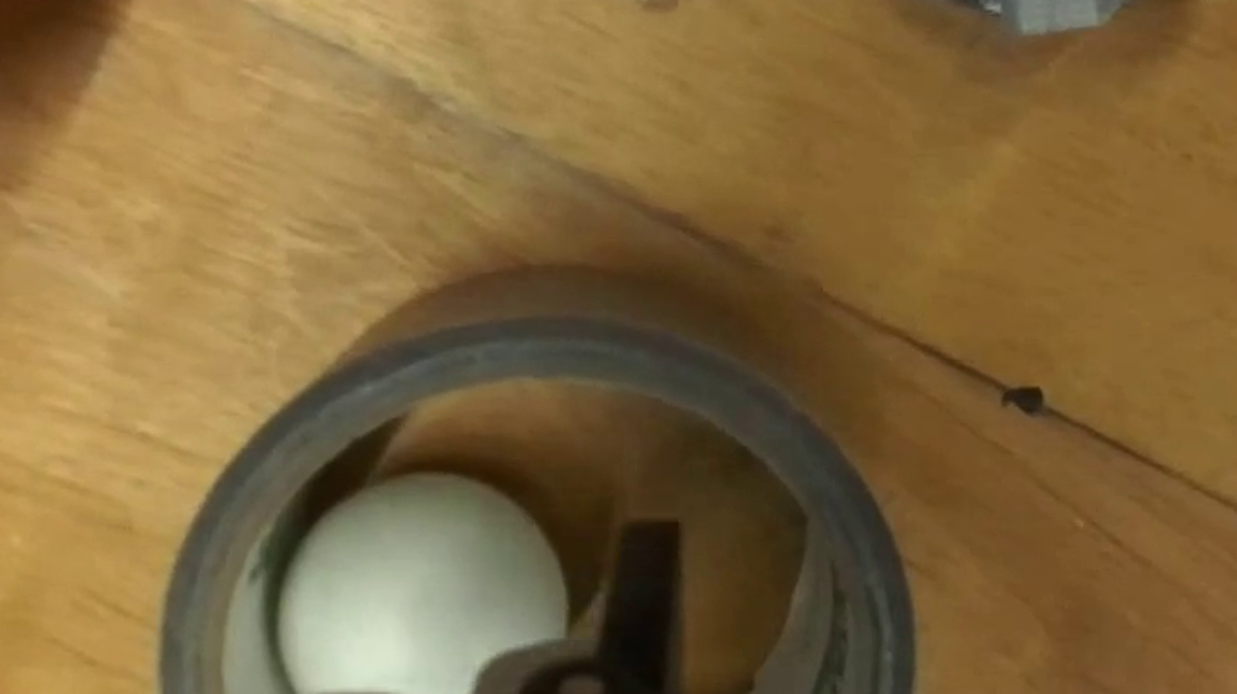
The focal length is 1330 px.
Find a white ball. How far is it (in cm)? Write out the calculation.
Pixel: (413, 582)
Opposite edges: (293, 688), (526, 513)
Size in the image = sqrt((526 - 293)^2 + (688 - 513)^2) = 291 px
Actual size ≈ 3.9 cm
Depth = focal length * actual size / size in the image = 1330 * 3.9 / 291 = 17.8 cm
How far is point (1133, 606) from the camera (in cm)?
22.1
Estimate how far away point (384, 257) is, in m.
0.20
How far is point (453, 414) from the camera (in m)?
0.20
